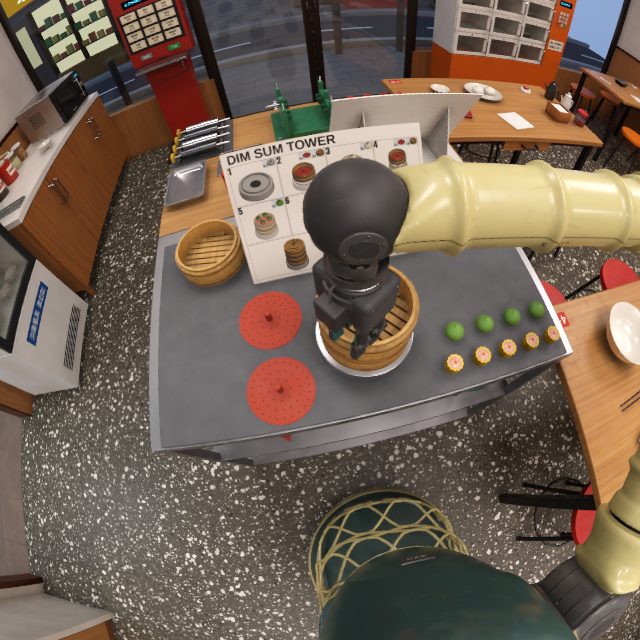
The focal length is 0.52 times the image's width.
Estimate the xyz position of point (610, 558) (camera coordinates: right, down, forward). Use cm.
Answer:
(36.0, 29.6, 22.1)

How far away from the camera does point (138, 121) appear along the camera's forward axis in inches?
89.22

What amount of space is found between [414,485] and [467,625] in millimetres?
1158

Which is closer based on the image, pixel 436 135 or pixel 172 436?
pixel 172 436

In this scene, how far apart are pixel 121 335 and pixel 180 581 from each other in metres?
1.357

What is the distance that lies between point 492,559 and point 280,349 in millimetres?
1336

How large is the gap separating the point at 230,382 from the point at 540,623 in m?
0.649

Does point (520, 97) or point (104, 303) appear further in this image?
point (104, 303)

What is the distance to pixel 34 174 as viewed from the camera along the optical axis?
132.0cm

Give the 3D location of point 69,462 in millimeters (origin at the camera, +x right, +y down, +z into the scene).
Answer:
(-1395, 794, 1369)

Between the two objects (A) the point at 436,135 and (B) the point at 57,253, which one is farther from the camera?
(B) the point at 57,253

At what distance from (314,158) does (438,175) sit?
0.466 meters

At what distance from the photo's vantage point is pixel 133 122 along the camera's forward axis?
225.7 centimetres

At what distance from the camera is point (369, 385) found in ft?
2.080

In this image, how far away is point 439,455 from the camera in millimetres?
1296

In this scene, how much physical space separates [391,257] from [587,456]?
2.349 feet

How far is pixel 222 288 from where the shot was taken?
764mm

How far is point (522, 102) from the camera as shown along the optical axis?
1.284m

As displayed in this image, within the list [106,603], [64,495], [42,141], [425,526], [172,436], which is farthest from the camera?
[42,141]

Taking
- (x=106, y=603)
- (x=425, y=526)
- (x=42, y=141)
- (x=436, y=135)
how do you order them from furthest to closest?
(x=42, y=141) > (x=106, y=603) > (x=436, y=135) > (x=425, y=526)

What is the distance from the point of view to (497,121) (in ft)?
3.871

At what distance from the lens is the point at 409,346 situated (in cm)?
61.0

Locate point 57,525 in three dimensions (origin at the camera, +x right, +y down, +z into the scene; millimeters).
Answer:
(-1470, 1151, 1198)
